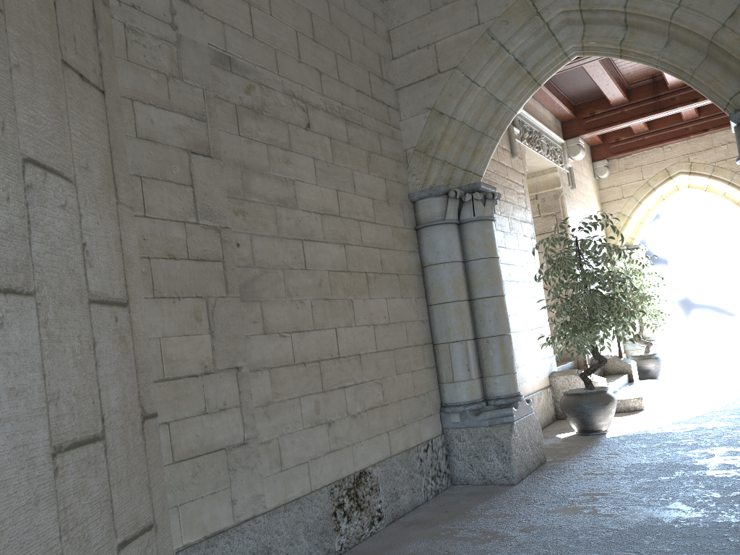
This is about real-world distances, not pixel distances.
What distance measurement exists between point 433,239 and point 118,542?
252 cm

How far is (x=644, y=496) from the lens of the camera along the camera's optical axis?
2.97 m

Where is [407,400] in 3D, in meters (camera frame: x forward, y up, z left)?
(3.46, -0.50, -0.21)

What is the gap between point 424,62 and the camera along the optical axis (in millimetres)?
3789

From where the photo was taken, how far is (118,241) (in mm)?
1956

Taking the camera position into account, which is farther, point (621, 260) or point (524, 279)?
point (621, 260)

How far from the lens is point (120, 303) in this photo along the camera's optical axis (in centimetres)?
191

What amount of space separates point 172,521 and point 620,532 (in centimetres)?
171

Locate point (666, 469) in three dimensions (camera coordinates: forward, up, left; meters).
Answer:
(3.41, -0.86, -1.58)

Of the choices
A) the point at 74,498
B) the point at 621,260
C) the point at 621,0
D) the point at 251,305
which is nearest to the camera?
the point at 74,498

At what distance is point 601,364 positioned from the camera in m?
4.73

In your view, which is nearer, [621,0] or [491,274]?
[621,0]

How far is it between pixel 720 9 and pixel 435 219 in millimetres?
1710

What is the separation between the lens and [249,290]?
2.52 metres

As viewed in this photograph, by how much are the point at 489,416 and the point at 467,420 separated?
13 centimetres

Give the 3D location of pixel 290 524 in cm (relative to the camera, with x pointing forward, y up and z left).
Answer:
(249, -85, 31)

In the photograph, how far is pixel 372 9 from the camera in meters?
3.80

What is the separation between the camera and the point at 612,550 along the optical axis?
236 cm

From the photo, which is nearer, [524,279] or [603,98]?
[524,279]

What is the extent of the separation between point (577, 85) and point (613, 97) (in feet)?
1.35

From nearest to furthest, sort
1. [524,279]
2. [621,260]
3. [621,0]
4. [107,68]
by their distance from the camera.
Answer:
[107,68]
[621,0]
[524,279]
[621,260]

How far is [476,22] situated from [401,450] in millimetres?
2408

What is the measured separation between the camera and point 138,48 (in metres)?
2.22
